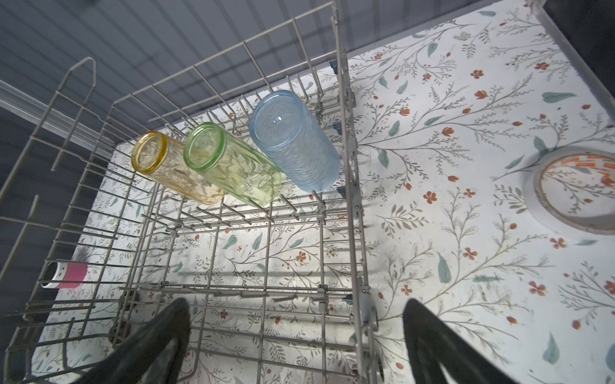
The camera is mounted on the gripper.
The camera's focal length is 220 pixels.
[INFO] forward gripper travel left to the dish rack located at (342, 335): 4 inches
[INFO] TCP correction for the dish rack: right 3 inches; down 8 inches
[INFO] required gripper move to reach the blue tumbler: left 0 inches; up 1 inch; forward 6 inches
